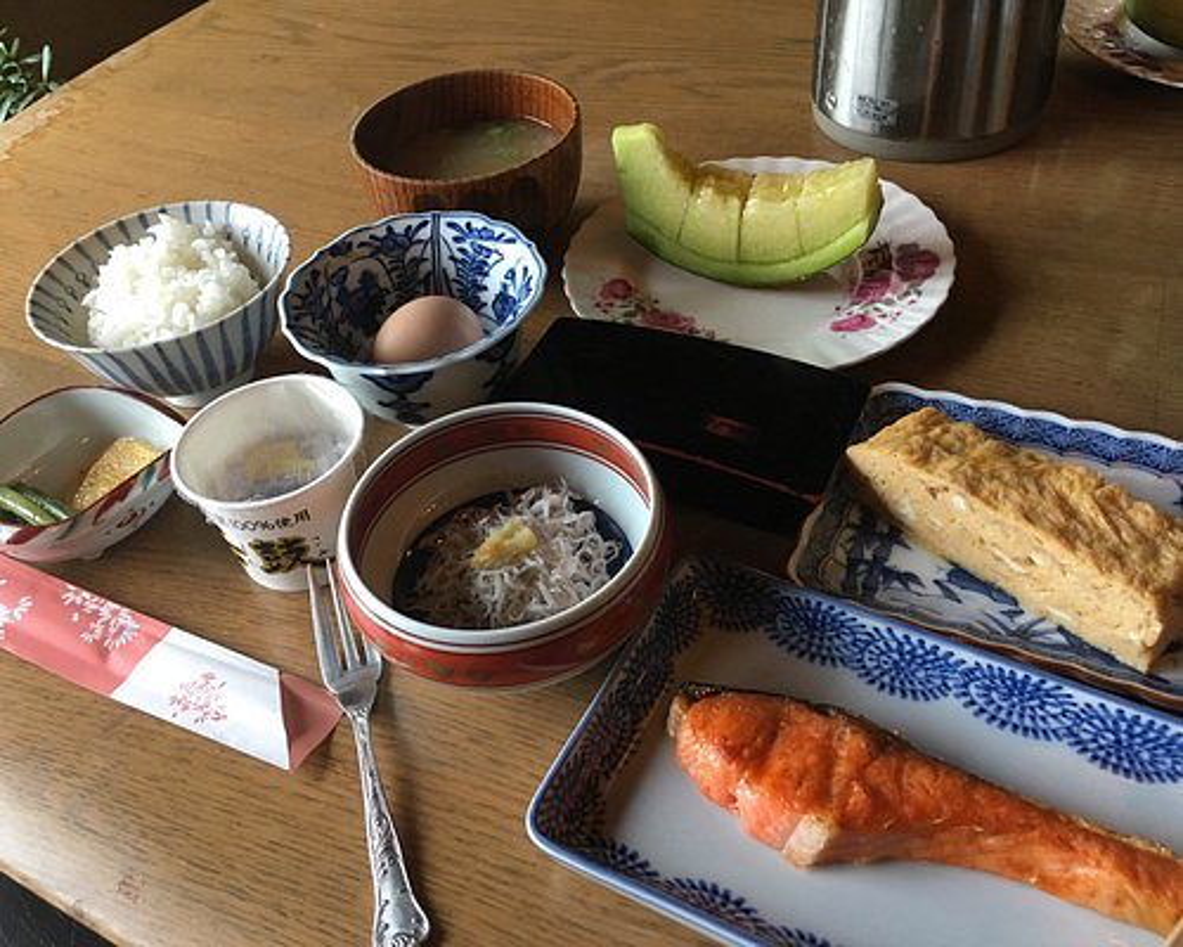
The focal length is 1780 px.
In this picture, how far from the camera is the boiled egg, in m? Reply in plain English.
In this image, the depth of the boiled egg is roughly 0.759 metres.
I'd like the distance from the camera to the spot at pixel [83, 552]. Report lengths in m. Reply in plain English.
The spot at pixel [83, 552] is at a depth of 0.735 metres.
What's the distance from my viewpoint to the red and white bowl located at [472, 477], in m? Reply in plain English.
Along the camera's viewing axis, the red and white bowl located at [472, 477] is 0.713 metres out.
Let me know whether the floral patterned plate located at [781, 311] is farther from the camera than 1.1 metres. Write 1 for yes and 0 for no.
0
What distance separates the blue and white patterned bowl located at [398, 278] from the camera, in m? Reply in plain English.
From the look of it, the blue and white patterned bowl located at [398, 278] is 0.805 metres from the camera.
